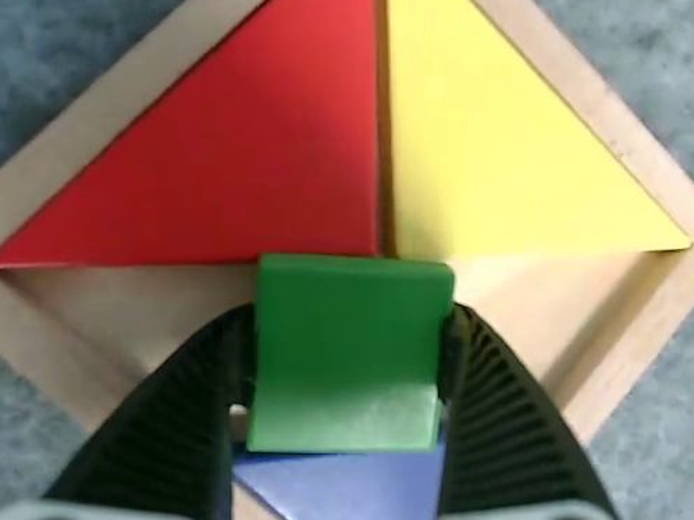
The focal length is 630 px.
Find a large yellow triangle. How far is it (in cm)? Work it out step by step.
Position in the image: (499, 170)
Opposite edges: (393, 213), (540, 79)
Apparent size = √((540 - 393)² + (213 - 79)²) = 199 px
Actual size ≈ 4.2 cm
Distance = focal length · actual size / apparent size = 630 · 4.2 / 199 = 13.3 cm
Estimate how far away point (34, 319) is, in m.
0.111
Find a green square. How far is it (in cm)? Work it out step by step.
Position in the image: (348, 326)
Opposite edges: (345, 451), (357, 258)
Apparent size = √((357 - 345)² + (451 - 258)²) = 193 px
Actual size ≈ 3.5 cm
Distance = focal length · actual size / apparent size = 630 · 3.5 / 193 = 11.4 cm
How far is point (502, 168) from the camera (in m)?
0.130
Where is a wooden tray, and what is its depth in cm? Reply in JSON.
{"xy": [588, 319], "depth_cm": 13.9}
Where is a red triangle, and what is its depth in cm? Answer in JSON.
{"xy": [252, 159], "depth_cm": 11.7}
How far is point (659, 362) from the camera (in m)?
0.148
